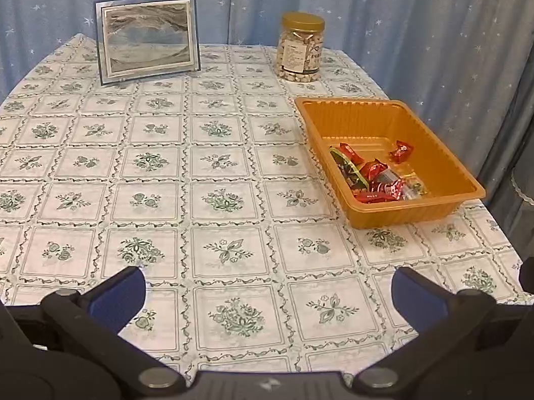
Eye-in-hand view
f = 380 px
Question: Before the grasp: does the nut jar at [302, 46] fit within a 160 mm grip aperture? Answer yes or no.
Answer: yes

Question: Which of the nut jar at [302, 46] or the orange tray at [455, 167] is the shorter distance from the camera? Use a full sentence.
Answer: Weighing the nut jar at [302, 46] against the orange tray at [455, 167] for camera distance, the nearer is the orange tray.

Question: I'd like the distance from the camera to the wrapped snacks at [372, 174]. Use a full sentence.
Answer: Seen from the camera, the wrapped snacks at [372, 174] lie at a depth of 525 mm.

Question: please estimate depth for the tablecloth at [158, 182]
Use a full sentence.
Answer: The picture puts the tablecloth at [158, 182] at a depth of 505 mm.

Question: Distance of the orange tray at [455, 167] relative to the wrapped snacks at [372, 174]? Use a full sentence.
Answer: The real-world distance between the wrapped snacks at [372, 174] and the orange tray at [455, 167] is approximately 129 mm.

